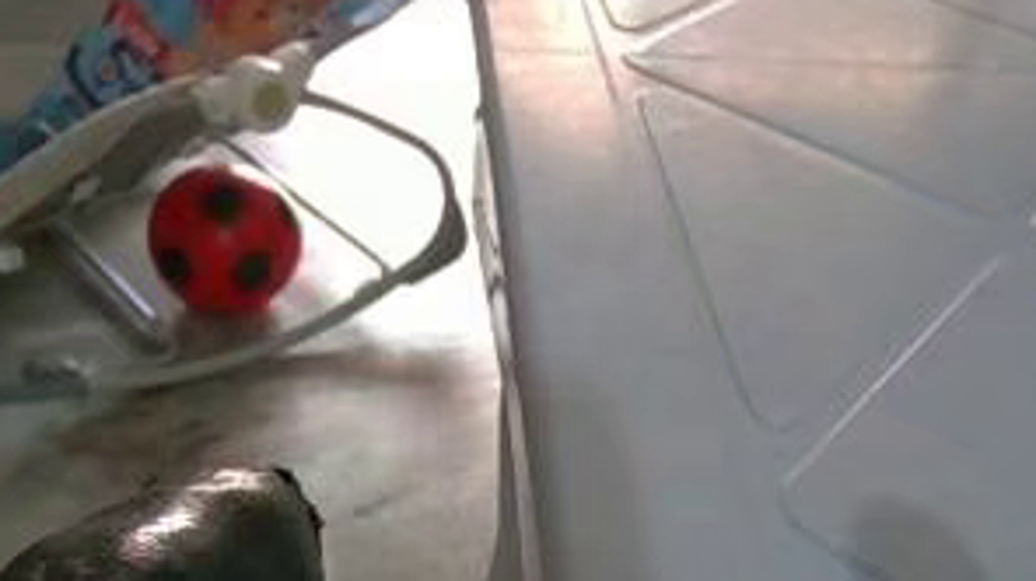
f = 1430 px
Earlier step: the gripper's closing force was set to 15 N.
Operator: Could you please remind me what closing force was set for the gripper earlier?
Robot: 15 N
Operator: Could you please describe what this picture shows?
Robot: A red ball with black spots sits within a pale curved frame on the left, beside a large light grey surface with raised or grooved lines, with a dark shiny object at the bottom left.
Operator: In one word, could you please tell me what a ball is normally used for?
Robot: Playing
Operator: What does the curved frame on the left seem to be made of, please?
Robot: Metal or plastic tubing
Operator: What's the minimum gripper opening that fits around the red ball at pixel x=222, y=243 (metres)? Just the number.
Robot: 0.14
